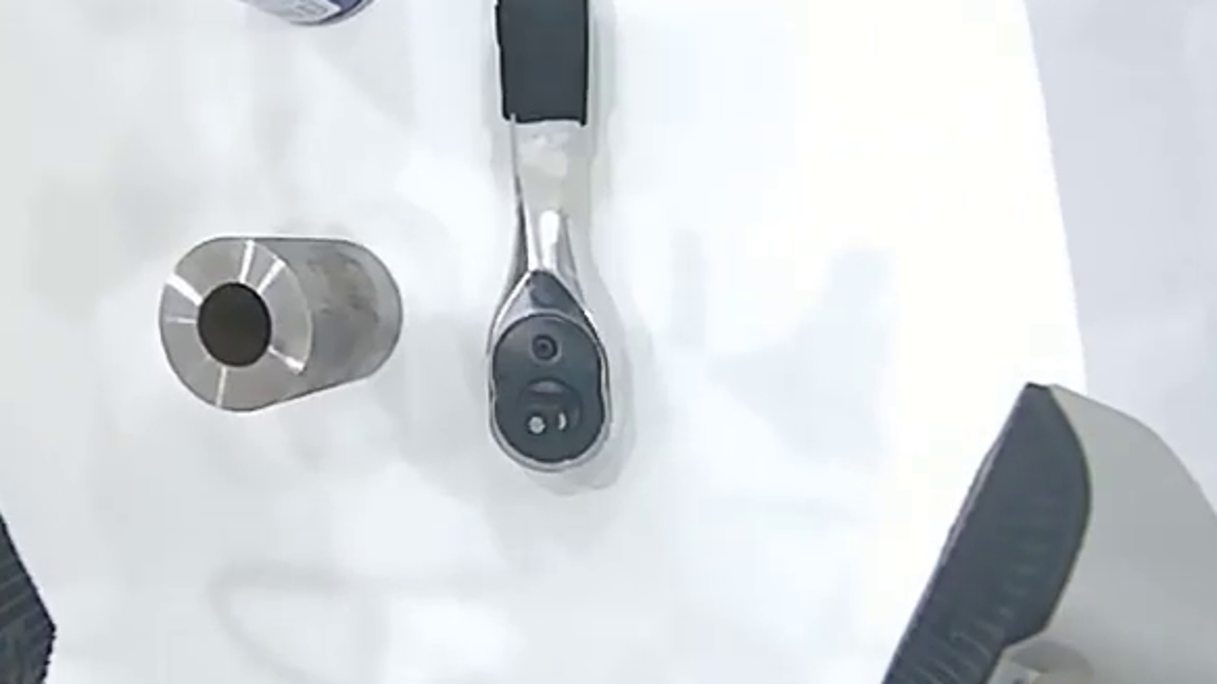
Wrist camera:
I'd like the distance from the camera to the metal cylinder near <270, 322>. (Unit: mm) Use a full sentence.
In this image, the depth of the metal cylinder near <270, 322> is roughly 216 millimeters.

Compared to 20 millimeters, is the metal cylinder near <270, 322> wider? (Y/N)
Y

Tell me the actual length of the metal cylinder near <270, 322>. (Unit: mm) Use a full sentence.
Lengthwise, the metal cylinder near <270, 322> comes in at around 56 millimeters.

